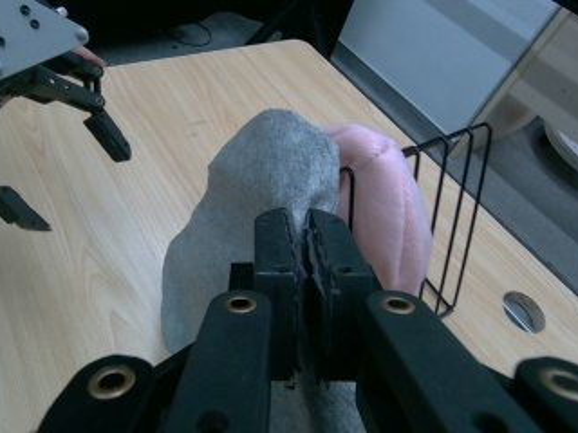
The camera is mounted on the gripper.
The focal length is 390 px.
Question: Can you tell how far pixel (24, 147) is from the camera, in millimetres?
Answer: 420

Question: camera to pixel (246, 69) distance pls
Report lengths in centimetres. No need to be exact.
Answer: 61

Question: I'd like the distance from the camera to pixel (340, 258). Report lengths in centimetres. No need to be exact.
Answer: 8

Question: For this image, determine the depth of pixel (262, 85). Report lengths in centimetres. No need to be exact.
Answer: 60

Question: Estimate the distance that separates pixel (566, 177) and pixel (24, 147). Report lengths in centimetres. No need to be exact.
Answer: 193

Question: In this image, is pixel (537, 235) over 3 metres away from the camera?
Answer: No

